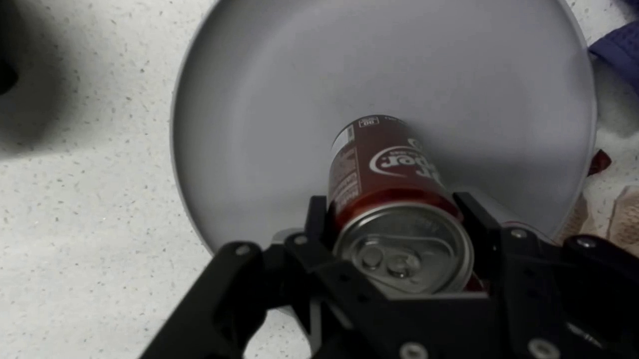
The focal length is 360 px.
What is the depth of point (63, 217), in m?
0.253
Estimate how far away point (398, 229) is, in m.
0.137
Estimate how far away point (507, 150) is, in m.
0.244
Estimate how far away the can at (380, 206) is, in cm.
13.9
